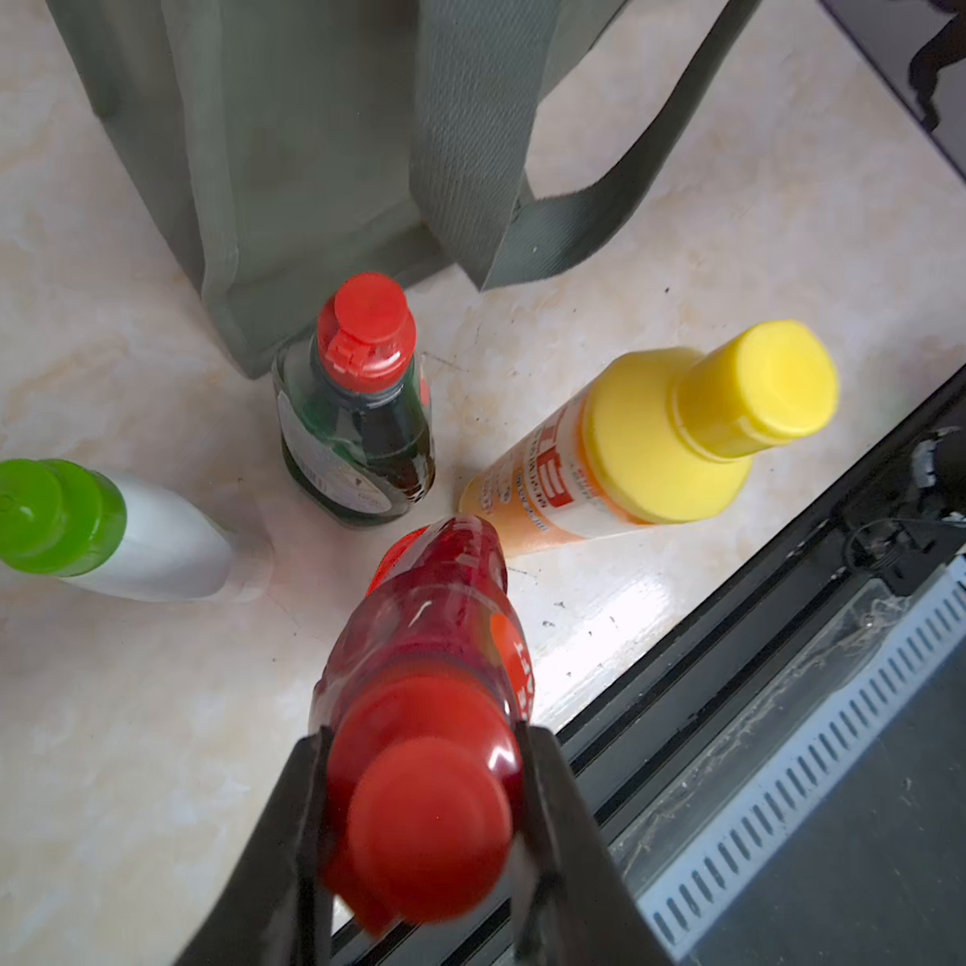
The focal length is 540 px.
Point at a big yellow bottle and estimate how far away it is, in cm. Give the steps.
Position in the image: (639, 454)
Edge pixels: (628, 353), (666, 522)
Size in pixels = √((666 - 628)² + (522 - 353)²) = 173 px
Real size ≈ 5.0 cm
Distance from the camera = focal length · real size / size in pixels = 540 · 5.0 / 173 = 15.6 cm
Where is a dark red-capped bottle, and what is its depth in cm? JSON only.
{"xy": [424, 692], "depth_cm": 8.2}
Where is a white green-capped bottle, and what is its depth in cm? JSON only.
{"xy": [113, 534], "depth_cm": 15.6}
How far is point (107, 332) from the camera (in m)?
0.340
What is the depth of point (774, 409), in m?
0.126
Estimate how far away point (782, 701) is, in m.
0.353
